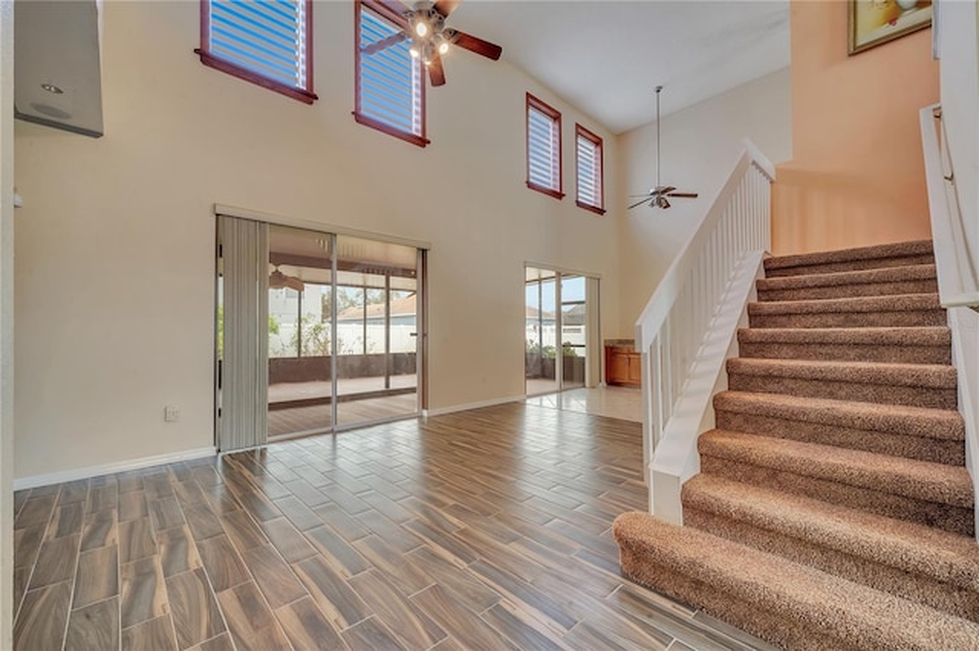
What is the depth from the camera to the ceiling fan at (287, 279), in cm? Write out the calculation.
Edge pixels: (268, 278), (304, 283)
Actual size across the view ≈ 38.7 cm
Size in the image = √((304 - 268)² + (283 - 278)²) = 36 px
Focal length ≈ 400 px
Depth = focal length × actual size / size in the image = 400 × 38.7 / 36 = 430.0 cm
